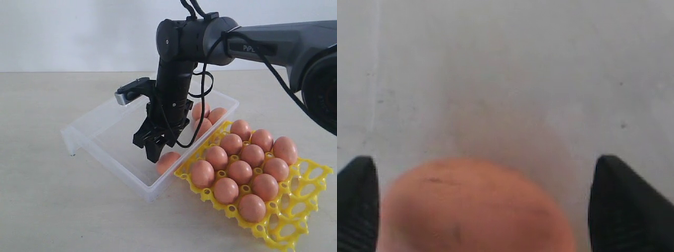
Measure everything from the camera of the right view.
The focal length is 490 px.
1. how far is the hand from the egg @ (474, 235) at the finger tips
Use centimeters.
1.3
